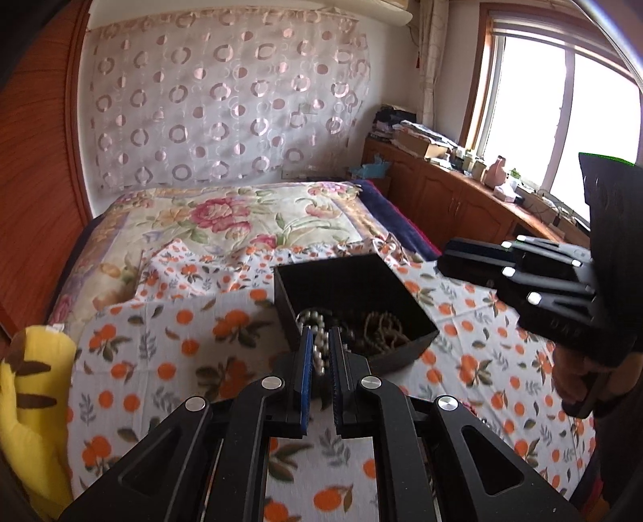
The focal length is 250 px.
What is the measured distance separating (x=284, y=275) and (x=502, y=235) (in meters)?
1.331

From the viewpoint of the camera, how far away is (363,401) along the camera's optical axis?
2.91 inches

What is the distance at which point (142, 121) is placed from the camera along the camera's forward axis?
119.9cm

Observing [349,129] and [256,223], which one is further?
[349,129]

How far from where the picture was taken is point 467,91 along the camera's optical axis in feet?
4.230

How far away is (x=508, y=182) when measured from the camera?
1.179 meters

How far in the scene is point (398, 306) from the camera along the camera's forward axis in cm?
26.6

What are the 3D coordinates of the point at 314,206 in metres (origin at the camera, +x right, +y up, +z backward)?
(-0.033, 0.310, -1.127)

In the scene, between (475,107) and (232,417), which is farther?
(475,107)

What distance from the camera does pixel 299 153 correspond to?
74.98 inches

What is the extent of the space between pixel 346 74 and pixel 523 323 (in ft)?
7.215

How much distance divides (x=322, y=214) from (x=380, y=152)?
1233 mm

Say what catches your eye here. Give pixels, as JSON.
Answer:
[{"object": "pearl strand", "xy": [318, 341]}, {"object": "black box", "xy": [418, 335]}]

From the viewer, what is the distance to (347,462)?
161mm

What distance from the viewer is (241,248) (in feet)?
2.605

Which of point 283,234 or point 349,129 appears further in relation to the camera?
point 349,129

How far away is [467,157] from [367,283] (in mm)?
1769

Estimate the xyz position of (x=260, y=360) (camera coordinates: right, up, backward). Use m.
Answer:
(-0.060, -0.086, -0.228)
